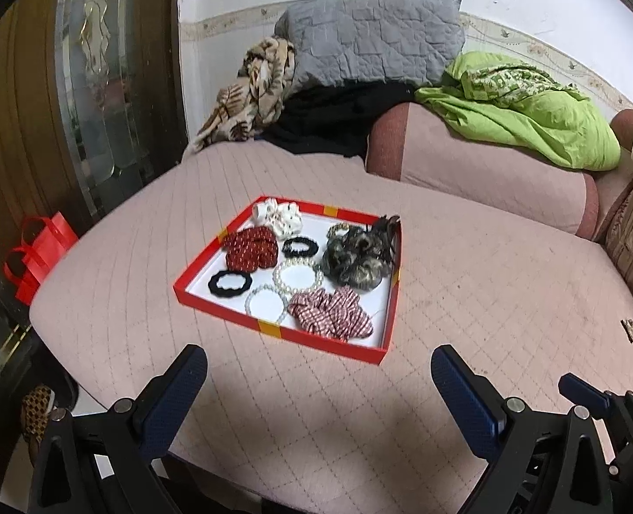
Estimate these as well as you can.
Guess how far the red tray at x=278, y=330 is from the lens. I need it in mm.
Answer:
284 mm.
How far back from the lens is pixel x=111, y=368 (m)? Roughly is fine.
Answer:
0.24 m.
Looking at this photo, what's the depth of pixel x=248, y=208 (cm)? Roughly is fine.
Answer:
46 cm.
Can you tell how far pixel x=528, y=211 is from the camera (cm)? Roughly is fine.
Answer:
60 cm.
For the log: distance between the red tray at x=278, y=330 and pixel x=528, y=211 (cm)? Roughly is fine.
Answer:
75 cm.
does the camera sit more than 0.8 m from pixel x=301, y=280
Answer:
No.
